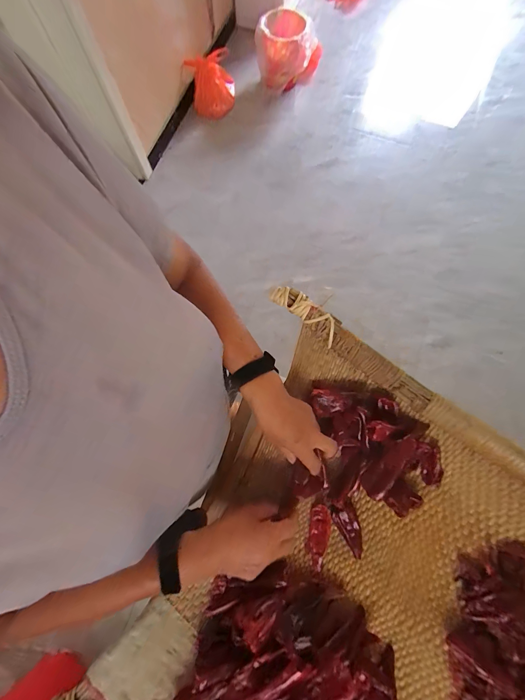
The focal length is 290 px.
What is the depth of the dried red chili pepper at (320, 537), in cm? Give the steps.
Endpoints: (322, 503), (316, 570)
Actual span ≈ 10.4 cm
Span in the image = √((322 - 316)² + (570 - 503)²) = 67 px
Distance from the camera = focal length · actual span / span in the image = 290 · 10.4 / 67 = 45.0 cm
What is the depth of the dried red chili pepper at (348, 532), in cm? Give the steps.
Endpoints: (340, 502), (357, 559)
Actual span ≈ 9.2 cm
Span in the image = √((357 - 340)² + (559 - 502)²) = 59 px
Distance from the camera = focal length · actual span / span in the image = 290 · 9.2 / 59 = 45.2 cm
